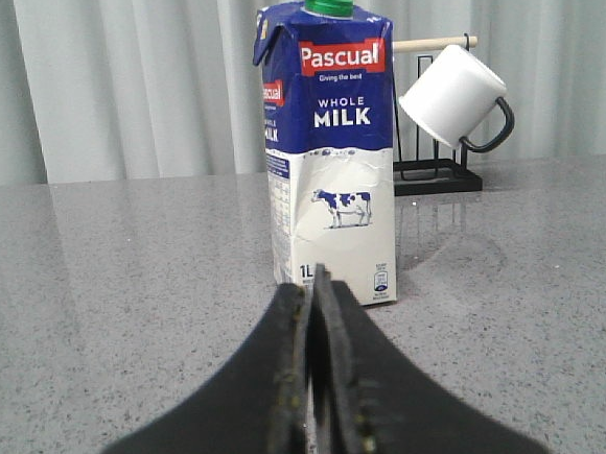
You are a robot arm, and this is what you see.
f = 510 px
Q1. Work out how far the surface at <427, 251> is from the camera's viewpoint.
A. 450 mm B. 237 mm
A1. A. 450 mm

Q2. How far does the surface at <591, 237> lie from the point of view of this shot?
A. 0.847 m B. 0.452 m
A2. B. 0.452 m

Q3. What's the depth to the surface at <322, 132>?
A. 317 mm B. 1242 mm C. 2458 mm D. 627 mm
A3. A. 317 mm

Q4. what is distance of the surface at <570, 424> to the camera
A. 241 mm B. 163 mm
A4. A. 241 mm

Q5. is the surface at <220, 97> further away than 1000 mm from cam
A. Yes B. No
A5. B. No

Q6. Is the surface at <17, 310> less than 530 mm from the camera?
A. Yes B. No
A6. A. Yes

